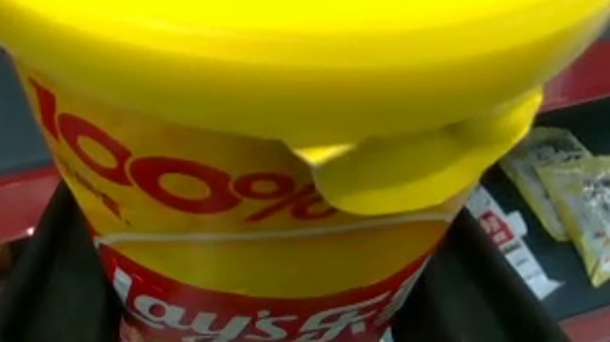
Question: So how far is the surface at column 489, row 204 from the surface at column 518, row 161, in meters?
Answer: They're about 0.122 meters apart.

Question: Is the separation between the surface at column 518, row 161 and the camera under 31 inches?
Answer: no

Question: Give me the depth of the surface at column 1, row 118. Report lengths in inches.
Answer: Depth: 16.7 inches.

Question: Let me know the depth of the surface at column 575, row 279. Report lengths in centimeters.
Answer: I'd say 87.9 centimeters.

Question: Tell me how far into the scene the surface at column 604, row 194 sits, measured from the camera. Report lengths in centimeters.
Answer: The camera is 95.2 centimeters from the surface at column 604, row 194.

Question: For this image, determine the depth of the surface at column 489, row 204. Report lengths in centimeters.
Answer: That's 89.5 centimeters.

